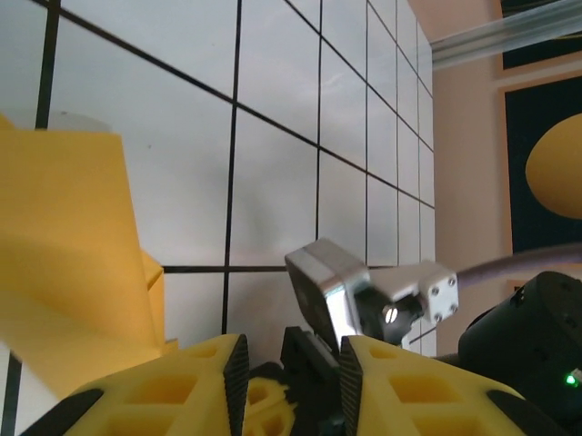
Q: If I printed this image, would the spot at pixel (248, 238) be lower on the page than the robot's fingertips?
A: Nope
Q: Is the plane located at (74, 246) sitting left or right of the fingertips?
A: Left
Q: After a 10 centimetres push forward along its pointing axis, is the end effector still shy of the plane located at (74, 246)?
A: Nope
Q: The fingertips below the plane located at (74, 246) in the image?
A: Yep
